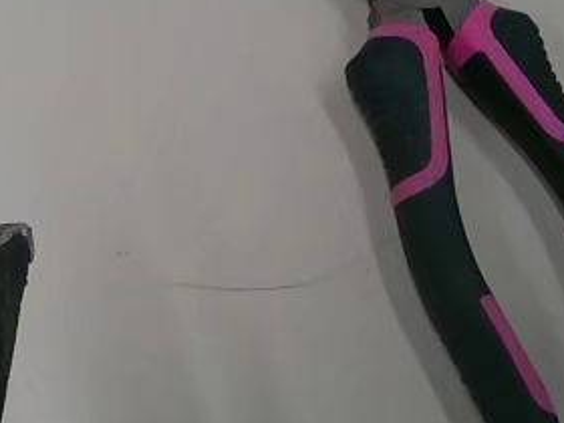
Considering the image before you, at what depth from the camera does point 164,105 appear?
7.58 inches

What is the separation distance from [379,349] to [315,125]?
55 millimetres

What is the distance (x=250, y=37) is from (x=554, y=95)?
0.245 feet

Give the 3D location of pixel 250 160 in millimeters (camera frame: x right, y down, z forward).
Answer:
(-7, -12, 190)

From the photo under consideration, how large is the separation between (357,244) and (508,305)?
36mm

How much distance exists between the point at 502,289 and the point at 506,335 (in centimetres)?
2.1

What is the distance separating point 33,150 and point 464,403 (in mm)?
114

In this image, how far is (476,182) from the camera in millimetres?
191

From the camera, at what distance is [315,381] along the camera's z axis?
0.175 m

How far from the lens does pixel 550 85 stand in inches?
7.21

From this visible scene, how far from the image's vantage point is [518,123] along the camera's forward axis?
0.184m

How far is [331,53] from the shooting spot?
7.89 inches

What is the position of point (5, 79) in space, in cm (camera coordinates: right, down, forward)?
(-6.9, -3.3, 19.2)

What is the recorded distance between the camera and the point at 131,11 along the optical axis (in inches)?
7.88

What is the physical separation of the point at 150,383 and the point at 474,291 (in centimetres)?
7.2

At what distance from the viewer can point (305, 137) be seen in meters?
0.193

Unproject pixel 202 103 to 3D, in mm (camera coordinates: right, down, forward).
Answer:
(-19, -26, 193)

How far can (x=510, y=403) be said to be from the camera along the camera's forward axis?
161 millimetres
